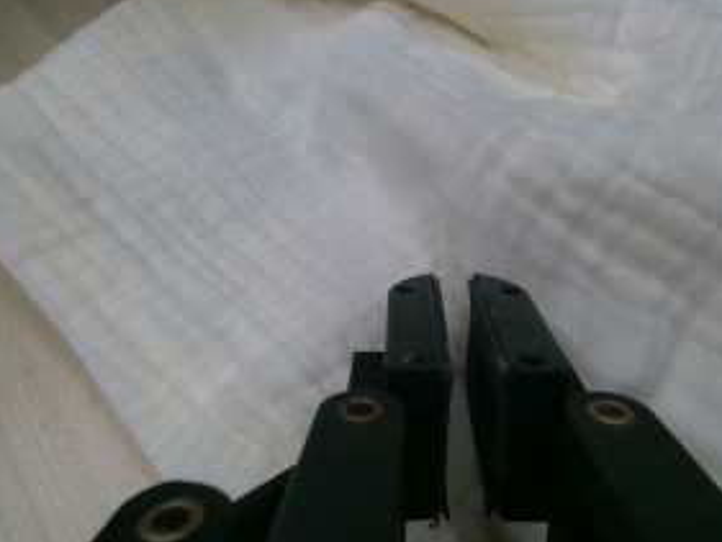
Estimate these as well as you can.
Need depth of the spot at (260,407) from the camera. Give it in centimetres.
It's about 9.2 cm away.
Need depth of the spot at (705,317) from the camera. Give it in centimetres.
It's about 9.0 cm away.
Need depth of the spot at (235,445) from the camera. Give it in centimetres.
It's about 8.9 cm away.
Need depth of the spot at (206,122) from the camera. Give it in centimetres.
It's about 14.6 cm away.
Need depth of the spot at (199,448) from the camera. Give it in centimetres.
It's about 9.0 cm away.
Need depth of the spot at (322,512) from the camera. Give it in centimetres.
It's about 5.3 cm away.
